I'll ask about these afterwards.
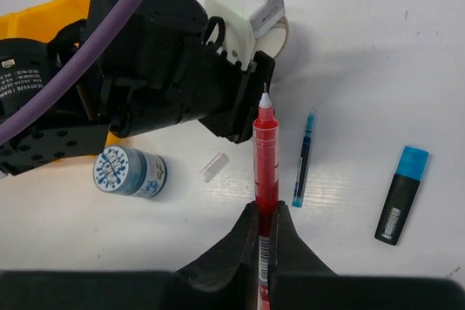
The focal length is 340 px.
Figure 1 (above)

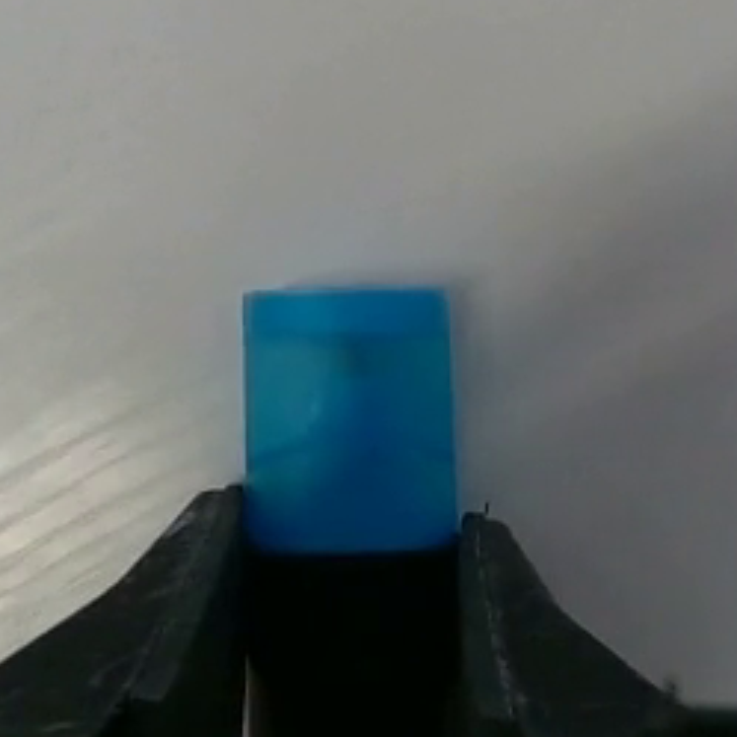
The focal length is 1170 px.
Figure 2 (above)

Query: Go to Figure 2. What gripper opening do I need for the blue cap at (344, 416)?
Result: 1.0 inches.
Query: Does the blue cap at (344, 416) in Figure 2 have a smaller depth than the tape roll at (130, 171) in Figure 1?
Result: Yes.
